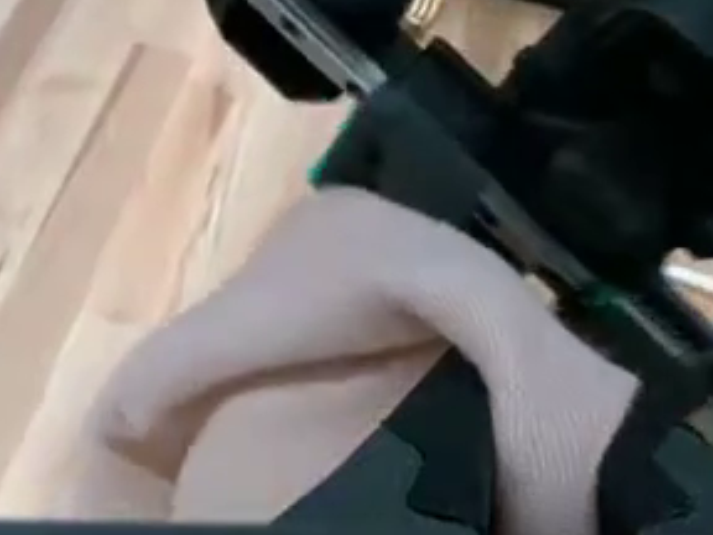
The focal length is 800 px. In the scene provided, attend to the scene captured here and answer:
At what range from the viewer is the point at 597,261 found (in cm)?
17.1

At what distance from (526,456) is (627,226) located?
0.332 ft

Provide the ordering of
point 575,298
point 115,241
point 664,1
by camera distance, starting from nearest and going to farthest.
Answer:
point 664,1
point 575,298
point 115,241

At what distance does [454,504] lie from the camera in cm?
6.2

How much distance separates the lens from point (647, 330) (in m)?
0.16

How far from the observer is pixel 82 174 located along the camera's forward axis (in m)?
0.52

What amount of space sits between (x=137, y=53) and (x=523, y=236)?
45.8 cm

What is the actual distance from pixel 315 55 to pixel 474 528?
0.14 meters

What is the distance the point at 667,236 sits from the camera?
0.541 ft

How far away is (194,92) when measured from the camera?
555 mm

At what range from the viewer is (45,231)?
505 millimetres

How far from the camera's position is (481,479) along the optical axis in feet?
0.21

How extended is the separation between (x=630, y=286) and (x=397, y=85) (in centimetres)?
6.7

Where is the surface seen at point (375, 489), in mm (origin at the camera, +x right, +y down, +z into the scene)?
(2, 17, 64)

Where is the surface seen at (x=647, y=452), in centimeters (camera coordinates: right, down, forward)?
(2.5, 1.6, 6.8)

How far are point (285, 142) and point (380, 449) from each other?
1.583 feet

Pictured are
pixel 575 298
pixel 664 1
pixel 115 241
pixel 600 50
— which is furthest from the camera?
pixel 115 241

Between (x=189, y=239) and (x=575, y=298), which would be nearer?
(x=575, y=298)

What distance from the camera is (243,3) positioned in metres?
0.18

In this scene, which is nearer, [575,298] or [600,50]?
[600,50]

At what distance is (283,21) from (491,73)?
0.42m

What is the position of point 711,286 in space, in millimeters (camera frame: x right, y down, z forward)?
(232, 12, 506)

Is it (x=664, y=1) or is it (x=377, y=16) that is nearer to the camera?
(x=664, y=1)
